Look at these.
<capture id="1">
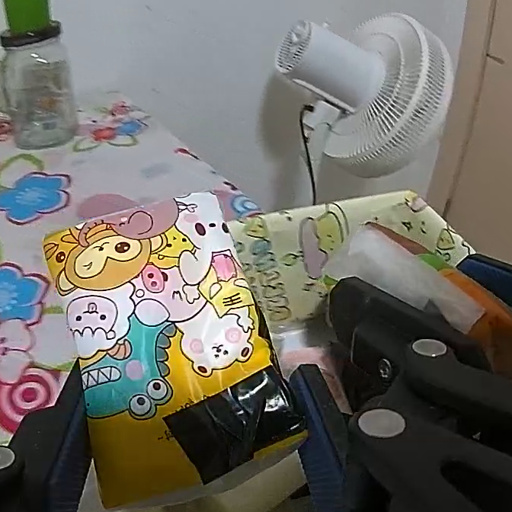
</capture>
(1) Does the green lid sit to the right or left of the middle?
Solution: left
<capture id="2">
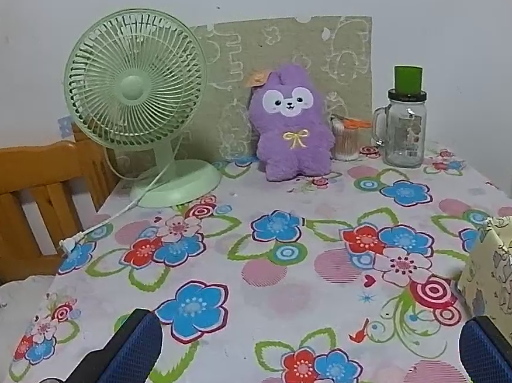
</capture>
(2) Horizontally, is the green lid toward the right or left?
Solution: right
